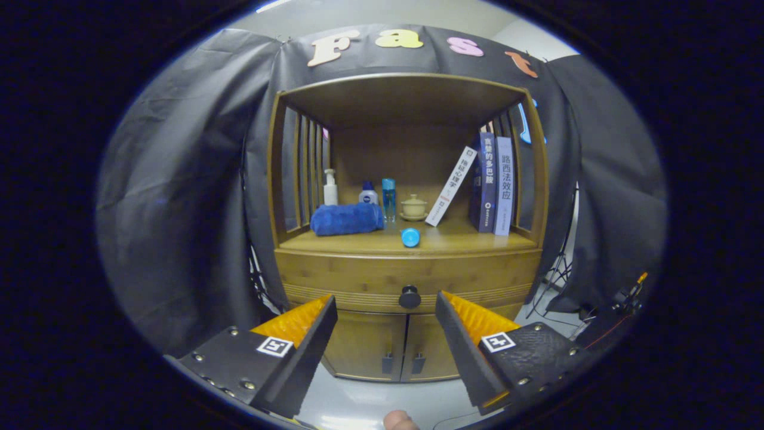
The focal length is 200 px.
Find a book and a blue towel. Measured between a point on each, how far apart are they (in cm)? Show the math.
Book: pixel (460, 171), depth ≈ 45.2 cm
Blue towel: pixel (346, 218), depth ≈ 42.9 cm
Gap in the image plane ≈ 30.9 cm
Depth gap = 45.2 - 42.9 = 2.3 cm
Straight-line distance = √(gap in the image plane² + depth gap²) = √(30.9² + 2.3²) = 31.0 cm
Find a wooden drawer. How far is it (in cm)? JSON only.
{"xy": [489, 279], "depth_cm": 31.9}
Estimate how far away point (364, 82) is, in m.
0.299
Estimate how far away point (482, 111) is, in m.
0.415
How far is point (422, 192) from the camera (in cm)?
64.6
